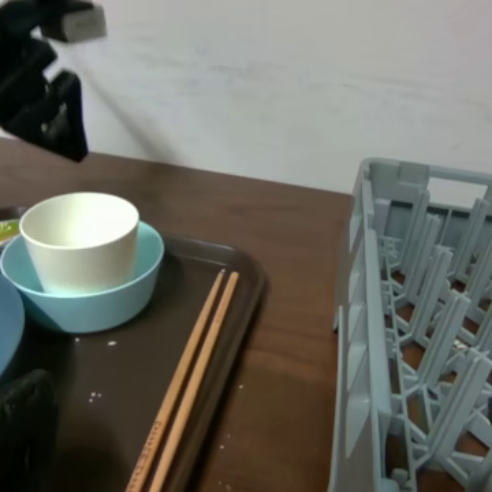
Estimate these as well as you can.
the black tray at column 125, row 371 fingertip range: 23.8 cm
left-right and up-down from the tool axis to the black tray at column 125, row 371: Left: 10.0 cm and down: 13.5 cm
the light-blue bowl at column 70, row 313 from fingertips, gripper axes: Left: 13.5 cm, down: 9.7 cm and forward: 18.1 cm
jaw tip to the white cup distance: 27.7 cm
